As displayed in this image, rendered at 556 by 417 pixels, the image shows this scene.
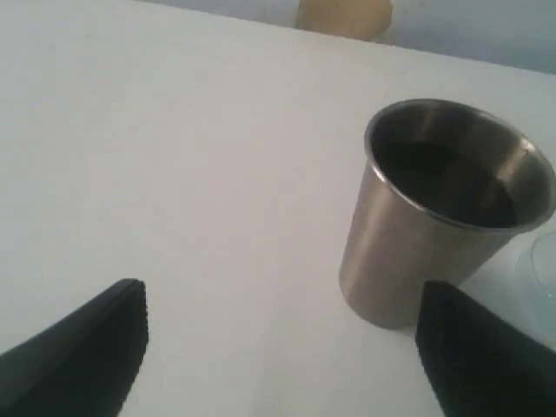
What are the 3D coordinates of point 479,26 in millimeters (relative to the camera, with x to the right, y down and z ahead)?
(236, -189, 502)

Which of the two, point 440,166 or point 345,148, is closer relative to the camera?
point 440,166

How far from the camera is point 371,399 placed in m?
0.25

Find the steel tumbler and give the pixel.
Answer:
(442, 209)

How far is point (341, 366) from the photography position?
10.25 inches

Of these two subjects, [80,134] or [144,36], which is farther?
[144,36]

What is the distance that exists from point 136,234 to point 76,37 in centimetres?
29.7

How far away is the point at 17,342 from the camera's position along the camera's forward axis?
9.64 inches

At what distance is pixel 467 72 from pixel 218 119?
31.8 cm

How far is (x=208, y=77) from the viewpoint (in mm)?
457

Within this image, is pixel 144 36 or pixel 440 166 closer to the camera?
pixel 440 166

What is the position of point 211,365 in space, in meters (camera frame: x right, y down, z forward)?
(-0.038, 0.102, 0.250)

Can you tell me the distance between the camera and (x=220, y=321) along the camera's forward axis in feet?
0.88

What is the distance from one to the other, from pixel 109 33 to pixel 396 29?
338mm

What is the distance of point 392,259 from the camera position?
0.704 feet

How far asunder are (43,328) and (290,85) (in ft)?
1.07

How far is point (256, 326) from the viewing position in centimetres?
27.0

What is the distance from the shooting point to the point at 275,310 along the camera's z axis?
0.916 feet
